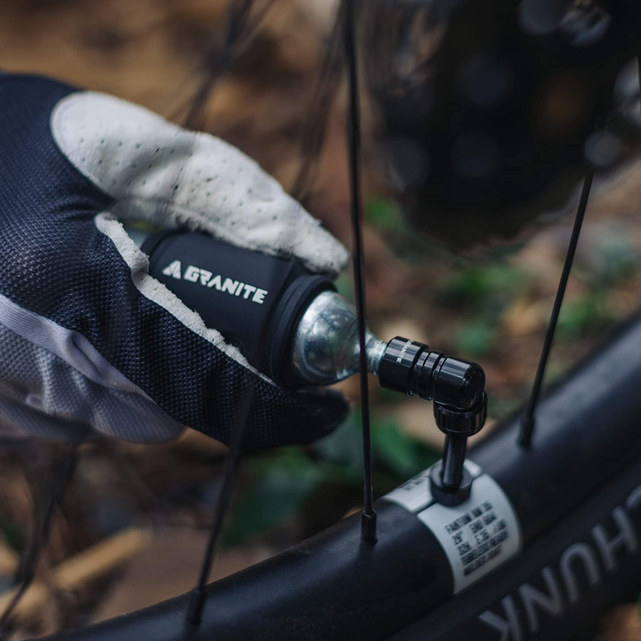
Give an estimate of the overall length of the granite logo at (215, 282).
1 inch
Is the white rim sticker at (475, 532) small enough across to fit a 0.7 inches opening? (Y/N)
N
